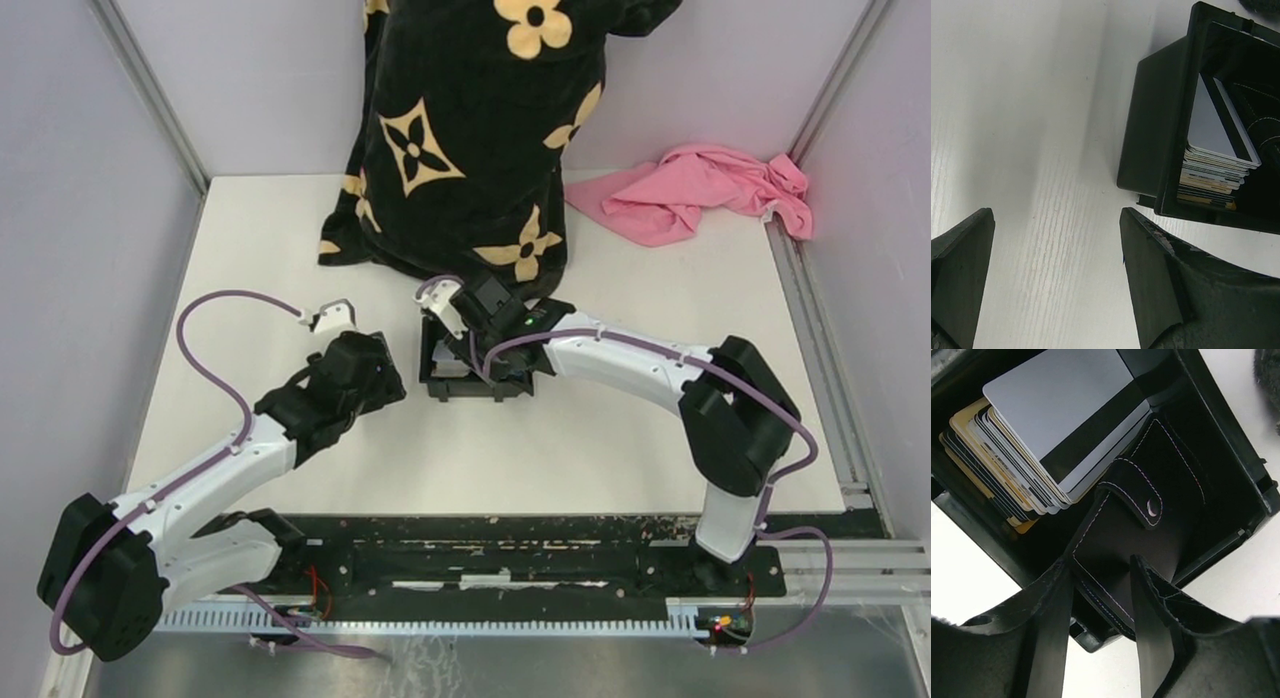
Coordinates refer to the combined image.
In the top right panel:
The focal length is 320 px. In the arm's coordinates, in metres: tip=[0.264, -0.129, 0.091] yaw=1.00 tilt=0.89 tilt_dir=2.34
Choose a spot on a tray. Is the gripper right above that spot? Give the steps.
Tray: at (1143, 123)
Spot straight below the gripper: (1026, 198)
Error right in the picture ≈ 0.077 m
Error up in the picture ≈ 0.052 m
Picture right, in the arm's axes = (cos(yaw), sin(yaw)) = (cos(1.00), sin(1.00)) = (0.540, 0.841)
Picture up, in the arm's axes = (-sin(yaw), cos(yaw)) = (-0.841, 0.540)
Move = error right * picture right + error up * picture up = 0.077 * (0.540, 0.841) + 0.052 * (-0.841, 0.540) = (-0.002, 0.093) m
New position = tip + move = (0.264, -0.129) + (-0.002, 0.093) = (0.262, -0.036) m
Distance to move = sqrt((-0.002)^2 + 0.093^2) = 0.093 m
Lined up (within 0.02 m)? 0.093 >= 0.02, so no
